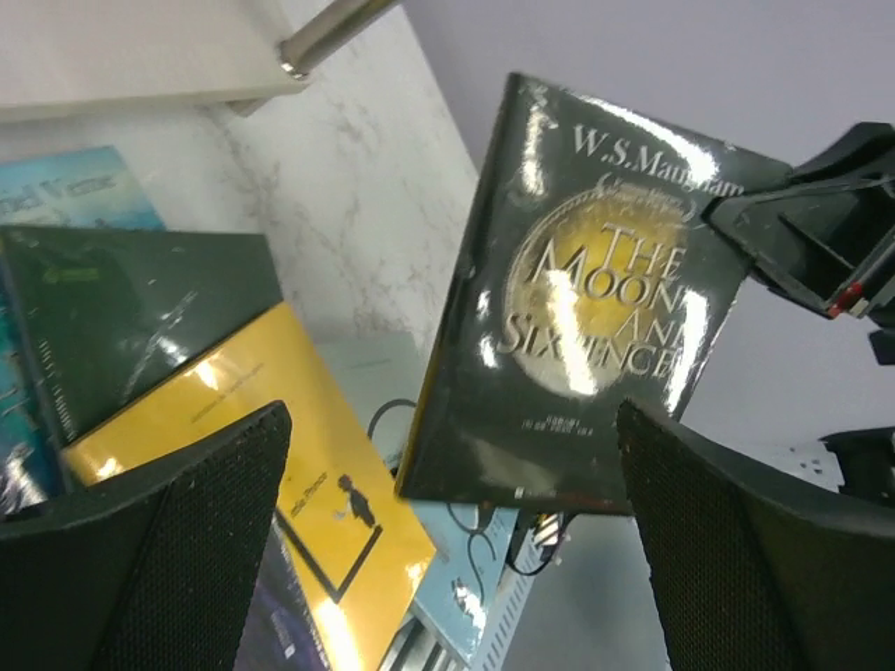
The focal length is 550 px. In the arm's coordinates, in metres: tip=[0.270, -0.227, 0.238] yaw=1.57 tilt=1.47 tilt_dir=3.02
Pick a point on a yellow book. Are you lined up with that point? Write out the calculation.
Yellow book: at (361, 551)
Spot straight below the gripper: (87, 519)
Offset right in the picture ≈ 0.145 m
Offset up in the picture ≈ 0.000 m
Picture right, in the arm's axes = (cos(yaw), sin(yaw)) = (cos(1.57), sin(1.57)) = (0.001, 1.000)
Picture up, in the arm's axes = (-sin(yaw), cos(yaw)) = (-1.000, 0.001)
Move = offset right * picture right + offset up * picture up = 0.145 * (0.001, 1.000) + 0.000 * (-1.000, 0.001) = (0.000, 0.145) m
Target = tip + move = (0.270, -0.227) + (0.000, 0.145) = (0.270, -0.082) m
Distance to move = sqrt(0.000^2 + 0.145^2) = 0.145 m
Lined up (within 0.02 m)? 0.145 >= 0.02, so no
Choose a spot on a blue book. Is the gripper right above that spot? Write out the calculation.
Blue book: at (378, 371)
Spot straight below the gripper: (87, 519)
Offset right in the picture ≈ 0.175 m
Offset up in the picture ≈ 0.149 m
Picture right, in the arm's axes = (cos(yaw), sin(yaw)) = (cos(1.57), sin(1.57)) = (0.001, 1.000)
Picture up, in the arm's axes = (-sin(yaw), cos(yaw)) = (-1.000, 0.001)
Move = offset right * picture right + offset up * picture up = 0.175 * (0.001, 1.000) + 0.149 * (-1.000, 0.001) = (-0.149, 0.175) m
Target = tip + move = (0.270, -0.227) + (-0.149, 0.175) = (0.121, -0.052) m
Distance to move = sqrt((-0.149)^2 + 0.175^2) = 0.230 m
Lined up (within 0.02 m)? 0.230 >= 0.02, so no
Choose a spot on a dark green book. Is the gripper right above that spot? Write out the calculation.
Dark green book: at (116, 308)
Spot straight below the gripper: (87, 519)
Offset right in the picture ≈ -0.034 m, ignoring height (the point only appears right of the landing spot because of the viewpoint)
Offset up in the picture ≈ 0.089 m
Picture right, in the arm's axes = (cos(yaw), sin(yaw)) = (cos(1.57), sin(1.57)) = (0.001, 1.000)
Picture up, in the arm's axes = (-sin(yaw), cos(yaw)) = (-1.000, 0.001)
Move = offset right * picture right + offset up * picture up = -0.034 * (0.001, 1.000) + 0.089 * (-1.000, 0.001) = (-0.089, -0.034) m
Target = tip + move = (0.270, -0.227) + (-0.089, -0.034) = (0.181, -0.261) m
Distance to move = sqrt((-0.089)^2 + (-0.034)^2) = 0.095 m
Lined up (within 0.02 m)? 0.095 >= 0.02, so no
